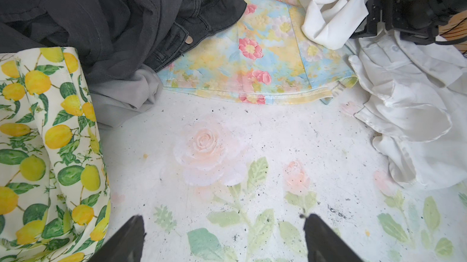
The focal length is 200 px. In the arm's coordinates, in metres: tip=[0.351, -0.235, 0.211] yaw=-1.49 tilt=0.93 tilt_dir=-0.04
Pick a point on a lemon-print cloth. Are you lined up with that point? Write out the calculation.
Lemon-print cloth: at (29, 206)
Where the gripper would land if it went straight down: (200, 222)
Gap right in the image ≈ -0.164 m
Gap up in the image ≈ 0.015 m
Image right, in the arm's axes = (cos(yaw), sin(yaw)) = (cos(-1.49), sin(-1.49)) = (0.081, -0.997)
Image up, in the arm's axes = (-sin(yaw), cos(yaw)) = (0.997, 0.081)
Move = gap right × image right + gap up × image up = -0.164 × (0.081, -0.997) + 0.015 × (0.997, 0.081) = (0.002, 0.165) m
Goal = tip + move = (0.351, -0.235) + (0.002, 0.165) = (0.353, -0.070) m
Distance to move = √(0.002² + 0.165²) = 0.165 m
Lined up (within 0.02 m)? 0.165 ≥ 0.02, so no
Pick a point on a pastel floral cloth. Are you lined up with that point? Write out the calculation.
Pastel floral cloth: at (259, 63)
Where the gripper would land if it went straight down: (200, 222)
Gap right in the image ≈ 0.099 m
Gap up in the image ≈ 0.253 m
Image right, in the arm's axes = (cos(yaw), sin(yaw)) = (cos(-1.49), sin(-1.49)) = (0.081, -0.997)
Image up, in the arm's axes = (-sin(yaw), cos(yaw)) = (0.997, 0.081)
Move = gap right × image right + gap up × image up = 0.099 × (0.081, -0.997) + 0.253 × (0.997, 0.081) = (0.260, -0.078) m
Goal = tip + move = (0.351, -0.235) + (0.260, -0.078) = (0.611, -0.313) m
Distance to move = √(0.260² + (-0.078)²) = 0.271 m
Lined up (within 0.02 m)? 0.271 ≥ 0.02, so no
